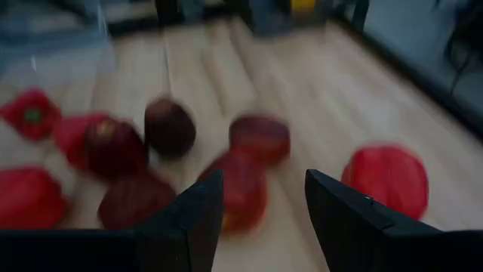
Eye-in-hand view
**Question:** How far away along the pointing direction is the red pepper at (31, 113) from the gripper fingertips (mm)? Answer in JSON.
**Answer:** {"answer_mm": 237}

**Question:** How far away along the pointing direction is the big red fruit at (385, 173) from the gripper fingertips (mm)? Answer in JSON.
**Answer:** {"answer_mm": 104}

**Question:** How far away along the pointing direction is the maroon fruit at (170, 131) from the gripper fingertips (mm)? Answer in JSON.
**Answer:** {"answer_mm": 183}

**Question:** Verify: TCP axis passes within 43mm of the maroon fruit at (170, 131). Answer in JSON.
**Answer:** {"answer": false}

